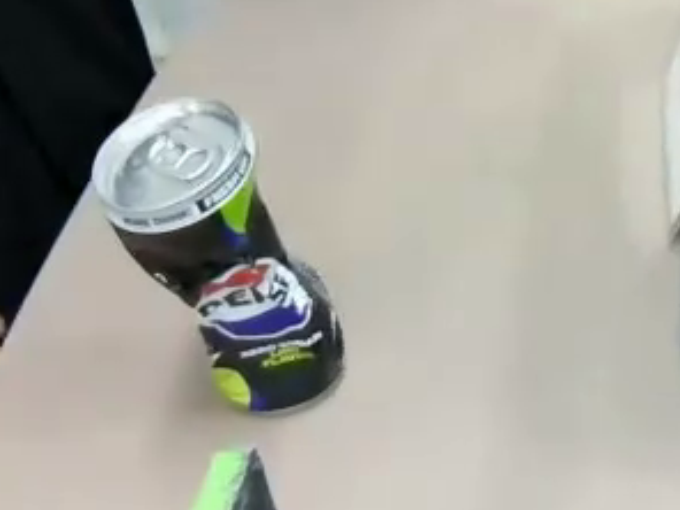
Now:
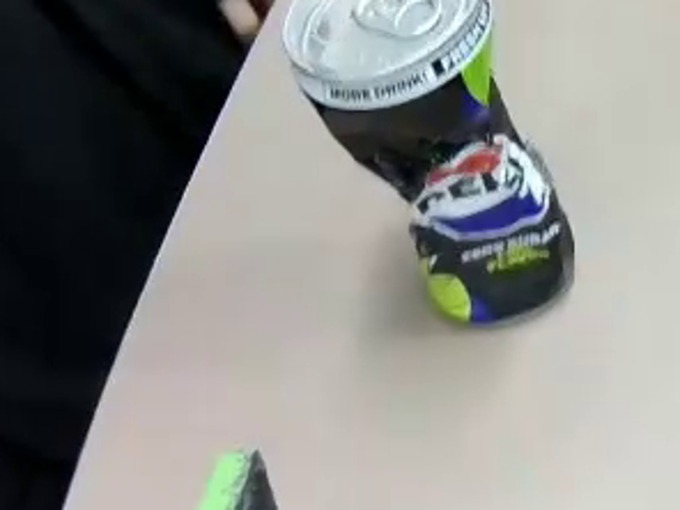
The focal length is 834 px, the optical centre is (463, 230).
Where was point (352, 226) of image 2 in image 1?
[168, 325]
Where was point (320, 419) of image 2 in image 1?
[127, 483]
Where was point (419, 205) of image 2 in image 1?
[199, 310]
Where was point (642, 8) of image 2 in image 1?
[434, 149]
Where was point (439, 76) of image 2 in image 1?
[203, 212]
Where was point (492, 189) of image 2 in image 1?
[260, 300]
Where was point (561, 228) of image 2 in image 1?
[324, 336]
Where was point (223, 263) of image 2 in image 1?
[62, 348]
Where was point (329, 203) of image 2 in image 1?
[152, 304]
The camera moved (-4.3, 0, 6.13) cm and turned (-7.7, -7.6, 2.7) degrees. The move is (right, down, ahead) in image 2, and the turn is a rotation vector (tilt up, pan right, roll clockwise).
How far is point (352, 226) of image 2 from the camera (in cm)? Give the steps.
In image 1: (168, 325)
Lens distortion: too large to triangulate
Depth by eye ≈ 33.7 cm
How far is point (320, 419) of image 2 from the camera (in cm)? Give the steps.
In image 1: (127, 483)
Lens distortion: too large to triangulate
Depth by eye ≈ 29.1 cm
